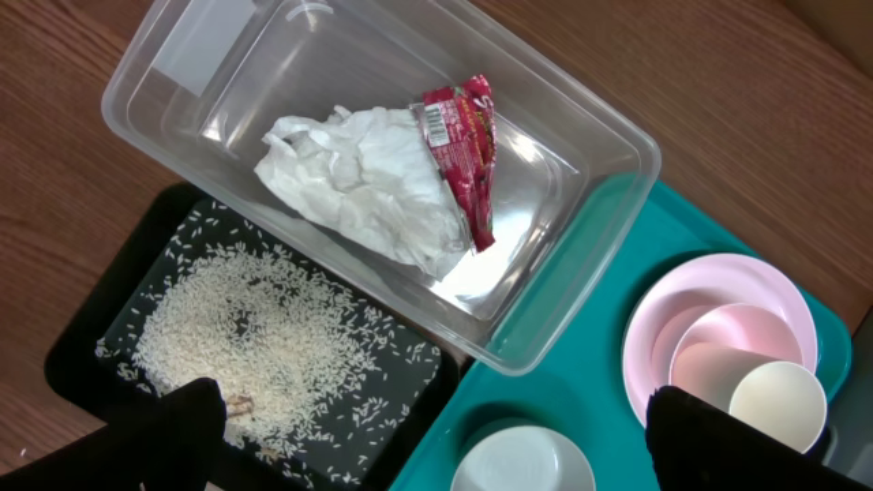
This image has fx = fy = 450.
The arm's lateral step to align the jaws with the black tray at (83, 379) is 28.8 cm left.
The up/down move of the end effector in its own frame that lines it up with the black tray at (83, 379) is 18.1 cm down.
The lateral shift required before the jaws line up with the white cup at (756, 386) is 23.0 cm right.
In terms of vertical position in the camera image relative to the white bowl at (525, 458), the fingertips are further up.
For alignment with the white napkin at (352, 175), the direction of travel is left.
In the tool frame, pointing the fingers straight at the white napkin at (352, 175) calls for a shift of 6.6 cm left and 2.8 cm down.
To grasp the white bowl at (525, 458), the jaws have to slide right.
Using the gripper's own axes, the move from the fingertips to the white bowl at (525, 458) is 7.8 cm right, 27.3 cm down and 20.2 cm forward.
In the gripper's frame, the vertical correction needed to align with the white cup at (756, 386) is 15.8 cm down.
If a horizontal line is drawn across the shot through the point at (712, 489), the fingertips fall above it.
